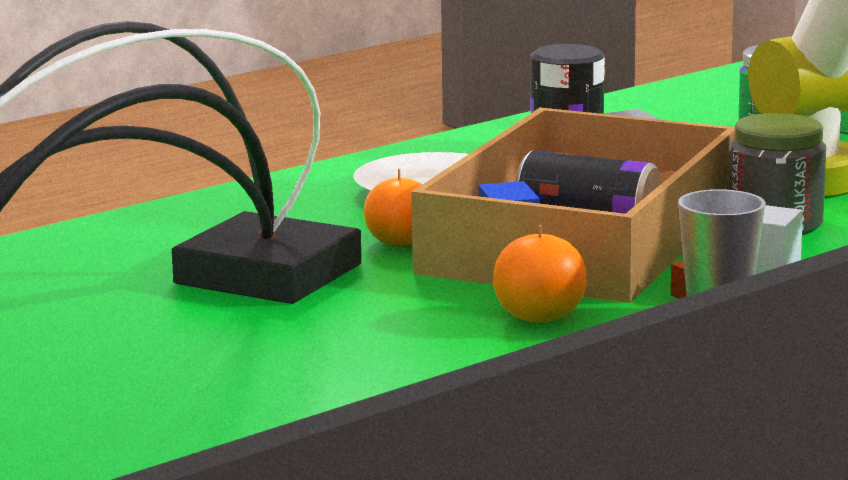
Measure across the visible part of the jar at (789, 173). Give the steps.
Physical size ≈ 8.5 cm
Endpoints: (729, 171), (824, 175)
Apparent size = √((824 - 729)² + (175 - 171)²) = 95 px
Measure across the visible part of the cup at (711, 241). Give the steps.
Physical size ≈ 6.3 cm
Endpoints: (682, 244), (760, 237)
Apparent size = √((760 - 682)² + (244 - 237)²) = 78 px
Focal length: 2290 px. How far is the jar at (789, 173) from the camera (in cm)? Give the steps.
Distance = focal length · physical size / apparent size = 2290 · 8.5 / 95 = 204.9 cm
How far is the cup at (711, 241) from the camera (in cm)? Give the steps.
Distance = focal length · physical size / apparent size = 2290 · 6.3 / 78 = 185.0 cm
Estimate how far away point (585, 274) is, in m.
1.87
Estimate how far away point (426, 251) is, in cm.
198.7
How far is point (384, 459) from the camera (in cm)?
117.4
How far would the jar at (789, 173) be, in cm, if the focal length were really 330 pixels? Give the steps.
Distance = focal length · physical size / apparent size = 330 · 8.5 / 95 = 29.5 cm
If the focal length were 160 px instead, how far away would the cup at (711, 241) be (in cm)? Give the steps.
Distance = focal length · physical size / apparent size = 160 · 6.3 / 78 = 12.9 cm
